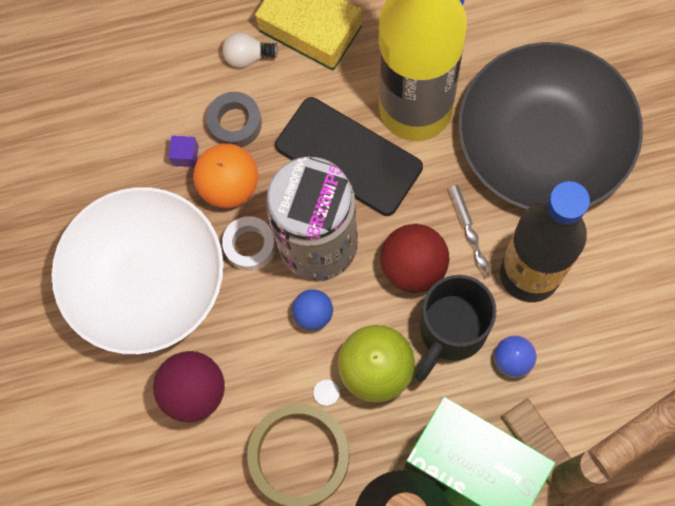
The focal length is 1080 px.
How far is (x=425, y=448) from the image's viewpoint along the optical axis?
0.87 meters

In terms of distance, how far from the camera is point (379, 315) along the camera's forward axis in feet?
3.48

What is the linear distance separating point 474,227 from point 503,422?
0.639 feet

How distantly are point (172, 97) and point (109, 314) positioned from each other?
23.9 centimetres

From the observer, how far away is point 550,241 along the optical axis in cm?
89.7

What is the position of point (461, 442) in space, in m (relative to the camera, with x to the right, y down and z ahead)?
(0.099, 0.152, 0.869)

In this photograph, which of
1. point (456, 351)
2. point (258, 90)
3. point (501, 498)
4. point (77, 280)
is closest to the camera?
point (501, 498)

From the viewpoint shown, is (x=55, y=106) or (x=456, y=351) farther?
(x=55, y=106)

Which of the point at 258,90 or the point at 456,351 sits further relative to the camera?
the point at 258,90

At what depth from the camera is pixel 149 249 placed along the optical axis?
3.553ft

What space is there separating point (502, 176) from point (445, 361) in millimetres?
194

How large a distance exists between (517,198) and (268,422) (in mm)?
323

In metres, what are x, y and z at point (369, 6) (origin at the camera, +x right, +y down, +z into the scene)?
(0.034, -0.261, 1.149)

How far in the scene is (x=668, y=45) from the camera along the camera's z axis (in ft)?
3.69

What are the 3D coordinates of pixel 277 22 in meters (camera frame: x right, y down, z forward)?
(-0.061, -0.235, 1.105)

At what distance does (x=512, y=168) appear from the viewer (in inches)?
42.95

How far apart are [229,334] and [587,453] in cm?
37.4

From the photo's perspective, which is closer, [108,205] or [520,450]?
[520,450]

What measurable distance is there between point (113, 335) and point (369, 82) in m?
0.37

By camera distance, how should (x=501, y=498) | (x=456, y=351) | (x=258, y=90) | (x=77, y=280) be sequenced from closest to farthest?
1. (x=501, y=498)
2. (x=456, y=351)
3. (x=77, y=280)
4. (x=258, y=90)

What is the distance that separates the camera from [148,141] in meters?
1.12

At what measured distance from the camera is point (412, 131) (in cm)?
108.1

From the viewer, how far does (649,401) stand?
40.49 inches
